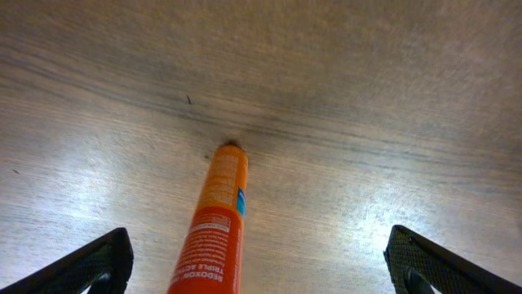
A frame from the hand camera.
[INFO] depth reading for the orange tube located at (207,272): 10 centimeters
[INFO] lateral and vertical fingertip move to the orange tube located at (207,272): left by 2 centimeters and down by 1 centimeter
